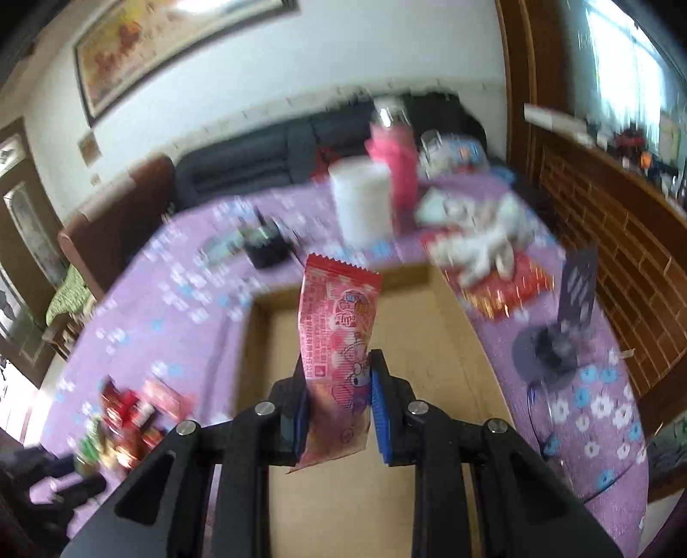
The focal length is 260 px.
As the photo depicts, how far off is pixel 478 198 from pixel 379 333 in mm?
336

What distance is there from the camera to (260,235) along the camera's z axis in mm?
360

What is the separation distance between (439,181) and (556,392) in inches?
17.45

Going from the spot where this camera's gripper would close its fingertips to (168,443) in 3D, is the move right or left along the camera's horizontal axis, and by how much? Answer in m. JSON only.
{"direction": "left", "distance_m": 0.050}

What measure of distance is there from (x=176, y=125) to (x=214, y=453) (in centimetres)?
205.0

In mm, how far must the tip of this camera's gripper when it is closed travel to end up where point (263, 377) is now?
151

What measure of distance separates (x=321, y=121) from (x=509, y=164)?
1.078 meters

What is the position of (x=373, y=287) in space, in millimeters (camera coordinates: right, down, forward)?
(13, 0, 107)

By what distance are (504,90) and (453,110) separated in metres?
0.500

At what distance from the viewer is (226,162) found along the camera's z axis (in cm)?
129.5

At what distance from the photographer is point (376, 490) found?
157 mm

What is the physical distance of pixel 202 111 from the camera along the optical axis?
126.7 cm

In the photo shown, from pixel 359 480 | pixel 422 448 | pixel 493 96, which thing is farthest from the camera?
pixel 493 96

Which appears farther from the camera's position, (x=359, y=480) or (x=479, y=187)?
(x=479, y=187)

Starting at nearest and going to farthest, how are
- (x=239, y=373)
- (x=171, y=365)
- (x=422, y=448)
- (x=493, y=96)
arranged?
(x=422, y=448)
(x=239, y=373)
(x=171, y=365)
(x=493, y=96)

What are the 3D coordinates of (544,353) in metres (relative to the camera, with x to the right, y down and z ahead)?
(0.206, 0.066, 0.203)

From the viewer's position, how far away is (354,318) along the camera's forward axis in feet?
0.335

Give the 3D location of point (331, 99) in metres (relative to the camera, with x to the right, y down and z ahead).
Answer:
(-0.058, -1.099, 1.247)

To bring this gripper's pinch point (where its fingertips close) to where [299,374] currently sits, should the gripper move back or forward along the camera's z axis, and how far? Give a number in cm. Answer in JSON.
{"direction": "back", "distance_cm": 3.2}

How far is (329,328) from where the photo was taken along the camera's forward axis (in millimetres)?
99

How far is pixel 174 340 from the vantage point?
12.41 inches

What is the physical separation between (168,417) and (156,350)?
0.120 meters

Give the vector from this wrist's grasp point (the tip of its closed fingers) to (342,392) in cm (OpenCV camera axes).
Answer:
(-0.1, 0.3, -3.4)

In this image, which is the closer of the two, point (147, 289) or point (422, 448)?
point (422, 448)

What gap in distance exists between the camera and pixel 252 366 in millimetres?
237

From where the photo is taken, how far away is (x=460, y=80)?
1070mm

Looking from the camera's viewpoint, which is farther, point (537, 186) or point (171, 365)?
point (537, 186)
